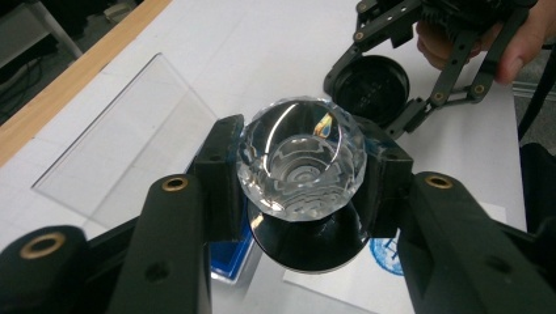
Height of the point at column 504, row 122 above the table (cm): 0.0
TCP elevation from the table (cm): 13.8
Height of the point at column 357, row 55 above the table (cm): 8.6
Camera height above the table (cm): 22.3
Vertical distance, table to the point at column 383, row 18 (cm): 10.4
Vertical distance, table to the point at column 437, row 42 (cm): 8.3
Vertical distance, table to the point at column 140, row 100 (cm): 7.7
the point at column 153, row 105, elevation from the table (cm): 6.6
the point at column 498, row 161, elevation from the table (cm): 0.0
